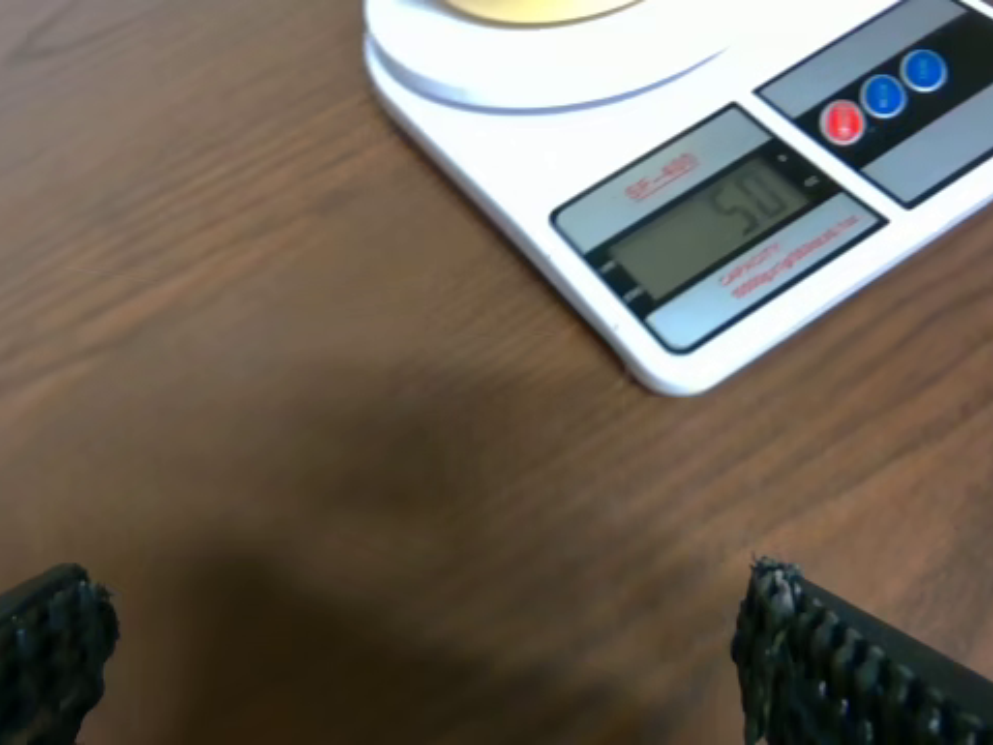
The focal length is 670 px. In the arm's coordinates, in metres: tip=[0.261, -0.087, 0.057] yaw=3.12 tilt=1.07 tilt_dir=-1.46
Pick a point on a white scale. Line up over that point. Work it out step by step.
White scale: at (716, 152)
Where the gripper would land: (493, 688)
Offset right in the image ≈ 0.073 m
Offset up in the image ≈ 0.133 m
Image right, in the arm's axes = (cos(yaw), sin(yaw)) = (cos(3.12), sin(3.12)) = (-1.000, 0.022)
Image up, in the arm's axes = (-sin(yaw), cos(yaw)) = (-0.022, -1.000)
Move = offset right × image right + offset up × image up = 0.073 × (-1.000, 0.022) + 0.133 × (-0.022, -1.000) = (-0.076, -0.131) m
Target = tip + move = (0.261, -0.087) + (-0.076, -0.131) = (0.185, -0.218) m
Length of the move = √((-0.076)² + (-0.131)²) = 0.151 m
Lined up before moving (within 0.02 m)? 0.151 ≥ 0.02, so no
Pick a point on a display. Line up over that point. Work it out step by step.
Display: at (735, 207)
Where the gripper would land: (493, 688)
Offset right in the image ≈ 0.074 m
Offset up in the image ≈ 0.113 m
Image right, in the arm's axes = (cos(yaw), sin(yaw)) = (cos(3.12), sin(3.12)) = (-1.000, 0.022)
Image up, in the arm's axes = (-sin(yaw), cos(yaw)) = (-0.022, -1.000)
Move = offset right × image right + offset up × image up = 0.074 × (-1.000, 0.022) + 0.113 × (-0.022, -1.000) = (-0.076, -0.111) m
Target = tip + move = (0.261, -0.087) + (-0.076, -0.111) = (0.185, -0.198) m
Length of the move = √((-0.076)² + (-0.111)²) = 0.135 m
Lined up before moving (within 0.02 m)? 0.135 ≥ 0.02, so no
